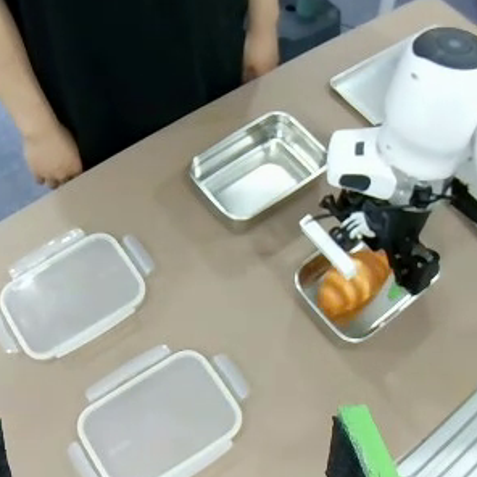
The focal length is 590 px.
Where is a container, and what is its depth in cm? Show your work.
Position in the image: (160, 421)
Endpoints: (77, 473), (238, 369)
Size in the image = sqrt((238 - 77)^2 + (473 - 369)^2) = 192 px
Physical size ≈ 24.2 cm
Depth = focal length * physical size / size in the image = 590 * 24.2 / 192 = 74.4 cm
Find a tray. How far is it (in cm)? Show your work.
Position in the image: (271, 158)
Endpoints: (208, 201), (307, 132)
Size in the image = sqrt((307 - 208)^2 + (201 - 132)^2) = 121 px
Physical size ≈ 18.1 cm
Depth = focal length * physical size / size in the image = 590 * 18.1 / 121 = 88.3 cm
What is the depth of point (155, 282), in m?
0.795
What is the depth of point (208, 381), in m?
0.730
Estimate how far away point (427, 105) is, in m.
0.463
